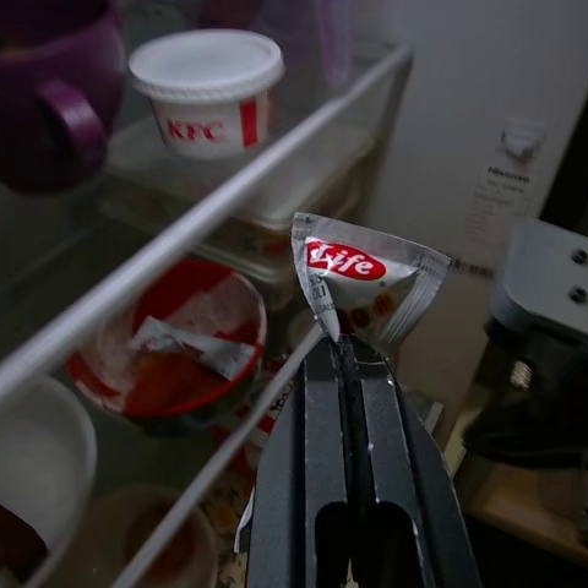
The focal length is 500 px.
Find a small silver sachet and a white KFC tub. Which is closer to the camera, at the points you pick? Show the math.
Small silver sachet: at (364, 284), depth ≈ 11.8 cm
White KFC tub: at (207, 87), depth ≈ 18.9 cm
Compare the depths: 11.8 < 18.9
Answer: small silver sachet
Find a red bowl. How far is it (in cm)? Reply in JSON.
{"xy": [169, 355], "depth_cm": 28.2}
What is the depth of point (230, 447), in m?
0.286
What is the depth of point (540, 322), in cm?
13.4
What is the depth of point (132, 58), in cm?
19.5
